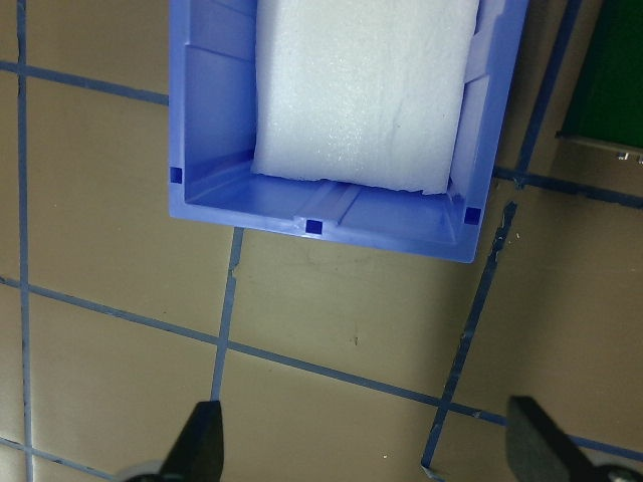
In image space, the end effector points at the foam after moving up.
In the pointing direction, the distance still to close between the jaws and the foam is 22.6 cm.
